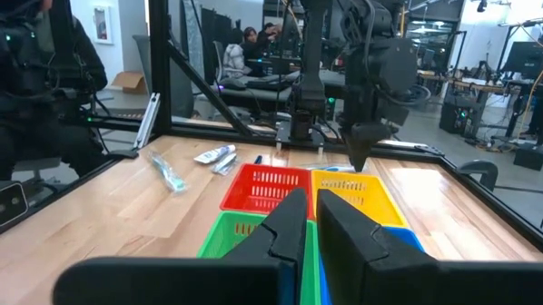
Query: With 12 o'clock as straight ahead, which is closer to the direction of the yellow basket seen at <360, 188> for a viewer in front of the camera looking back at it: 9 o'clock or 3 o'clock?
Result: 9 o'clock
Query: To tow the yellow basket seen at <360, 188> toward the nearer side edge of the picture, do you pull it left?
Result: no
